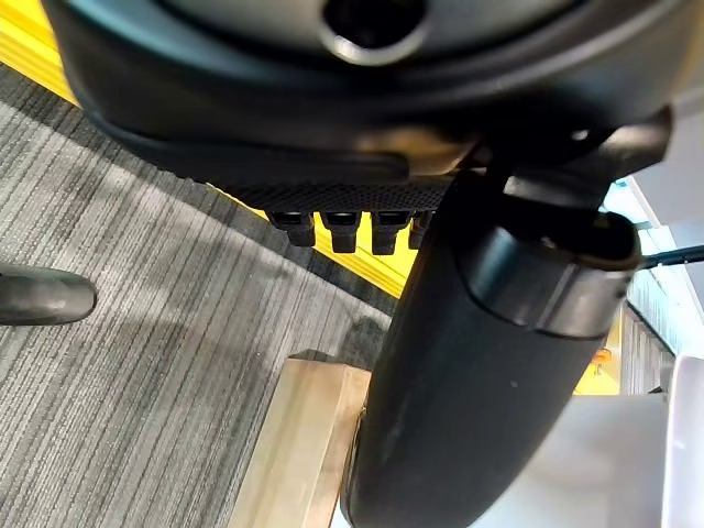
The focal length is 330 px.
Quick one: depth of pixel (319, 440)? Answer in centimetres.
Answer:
The distance from the camera to pixel (319, 440) is 42.5 cm.
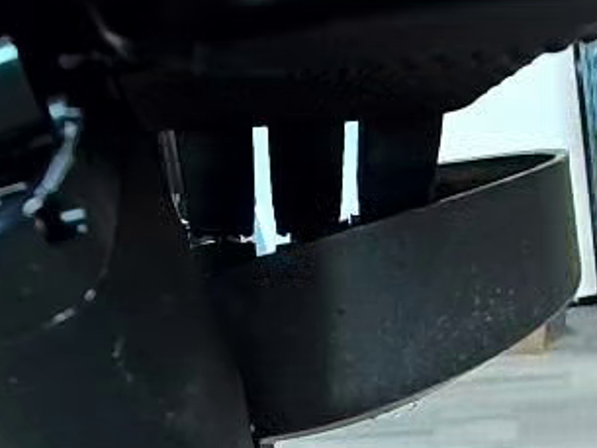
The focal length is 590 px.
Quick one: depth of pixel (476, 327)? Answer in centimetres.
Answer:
The distance from the camera to pixel (476, 327) is 8.2 cm.
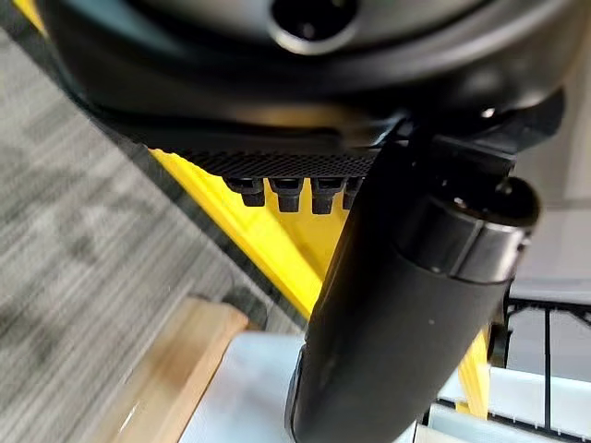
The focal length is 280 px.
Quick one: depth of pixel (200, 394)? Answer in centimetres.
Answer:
The distance from the camera to pixel (200, 394) is 54.0 cm.
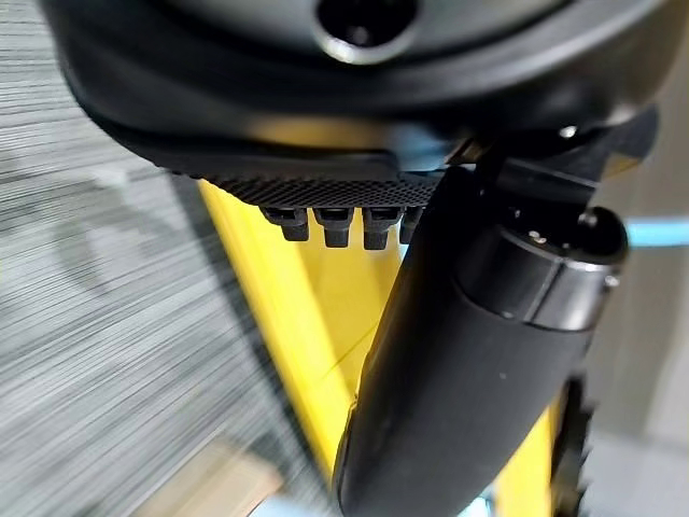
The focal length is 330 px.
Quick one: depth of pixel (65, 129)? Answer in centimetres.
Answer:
The distance from the camera to pixel (65, 129) is 52.0 cm.
